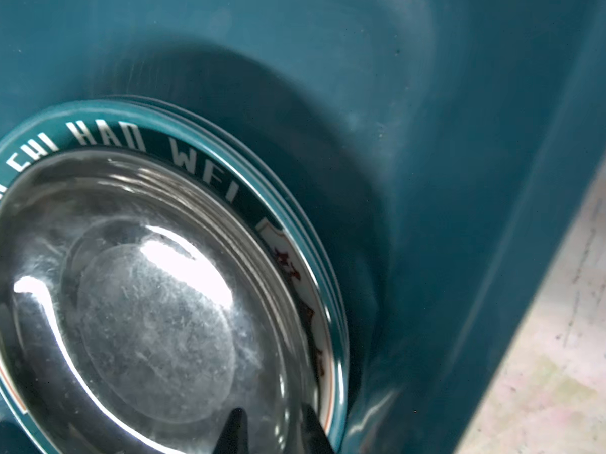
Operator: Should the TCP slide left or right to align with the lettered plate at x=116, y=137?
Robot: Left.
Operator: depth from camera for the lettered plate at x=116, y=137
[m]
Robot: 0.107 metres.
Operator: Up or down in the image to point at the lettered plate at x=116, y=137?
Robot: Up.
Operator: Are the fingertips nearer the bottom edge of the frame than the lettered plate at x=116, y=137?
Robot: Yes.
